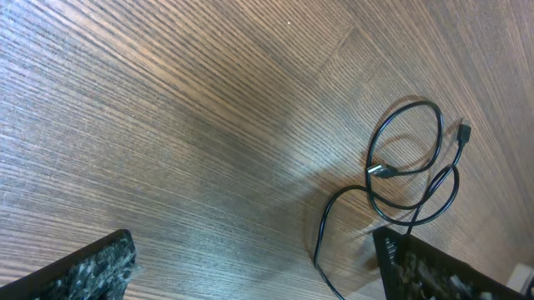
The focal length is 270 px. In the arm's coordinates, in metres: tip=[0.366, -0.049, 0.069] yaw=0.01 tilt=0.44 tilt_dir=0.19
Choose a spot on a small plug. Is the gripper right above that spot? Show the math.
Small plug: pixel (464, 128)
Going straight down, the gripper lands at: (209, 158)
Error right in the image ≈ 0.253 m
Error up in the image ≈ -0.009 m, after correcting for the viewing angle (in raw pixels, the point is above the landing spot)
Image right, in the arm's axes = (cos(yaw), sin(yaw)) = (cos(0.01), sin(0.01)) = (1.000, 0.010)
Image up, in the arm's axes = (-sin(yaw), cos(yaw)) = (-0.010, 1.000)
Move = error right × image right + error up × image up = 0.253 × (1.000, 0.010) + (-0.009) × (-0.010, 1.000) = (0.253, -0.006) m
Goal = tip + move = (0.366, -0.049) + (0.253, -0.006) = (0.619, -0.055) m
Length of the move = √(0.253² + (-0.006)²) = 0.253 m
Lined up (within 0.02 m)? 0.253 ≥ 0.02, so no
